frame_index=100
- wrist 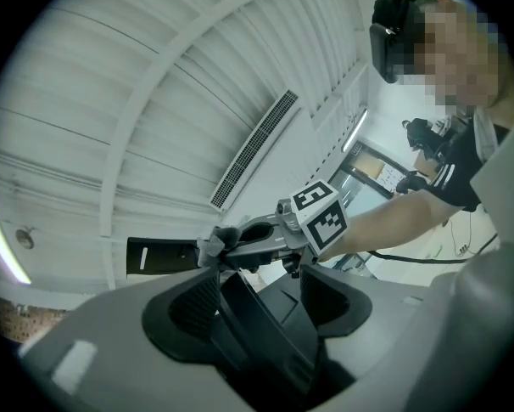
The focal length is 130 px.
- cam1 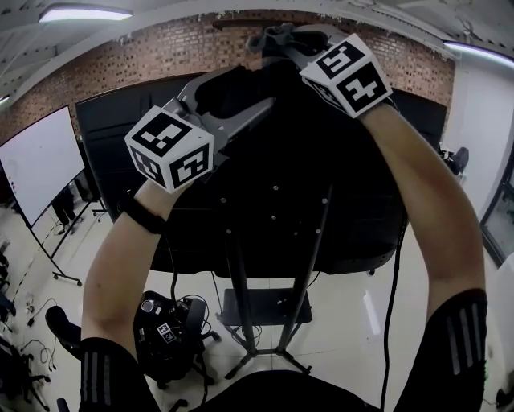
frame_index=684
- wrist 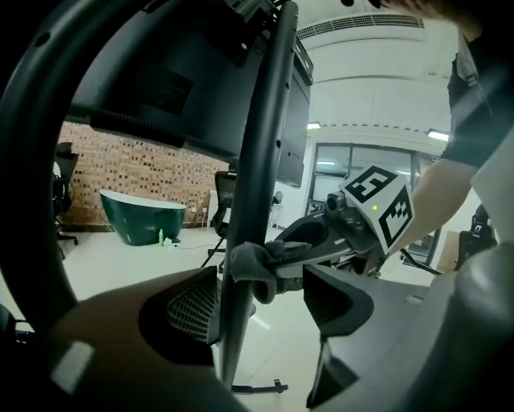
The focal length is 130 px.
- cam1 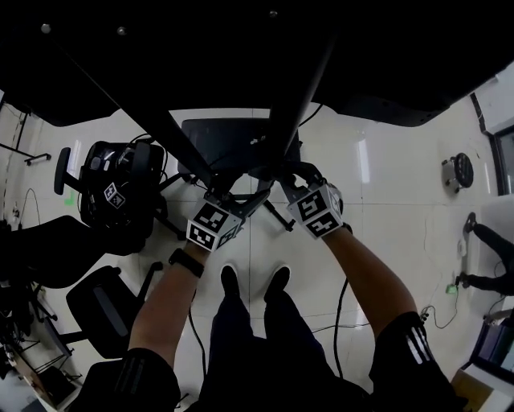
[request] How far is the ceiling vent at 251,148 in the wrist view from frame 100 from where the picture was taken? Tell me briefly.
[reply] Maybe 114.0 centimetres.
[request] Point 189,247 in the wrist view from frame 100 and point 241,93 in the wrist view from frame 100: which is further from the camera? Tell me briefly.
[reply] That's point 241,93 in the wrist view from frame 100.
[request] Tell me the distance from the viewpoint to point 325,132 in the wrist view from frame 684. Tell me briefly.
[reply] Depth: 289.7 centimetres.
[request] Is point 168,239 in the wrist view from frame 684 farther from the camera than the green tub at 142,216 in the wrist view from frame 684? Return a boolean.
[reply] true
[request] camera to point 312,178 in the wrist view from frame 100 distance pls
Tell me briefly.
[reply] Maybe 320.0 centimetres.
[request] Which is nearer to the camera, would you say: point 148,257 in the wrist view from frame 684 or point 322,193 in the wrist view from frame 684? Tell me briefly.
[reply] I'd say point 148,257 in the wrist view from frame 684.
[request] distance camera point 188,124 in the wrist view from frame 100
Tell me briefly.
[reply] The camera is 89.3 centimetres from point 188,124 in the wrist view from frame 100.
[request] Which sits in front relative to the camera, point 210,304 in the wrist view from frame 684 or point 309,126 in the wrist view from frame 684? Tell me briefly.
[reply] Point 210,304 in the wrist view from frame 684, I think.
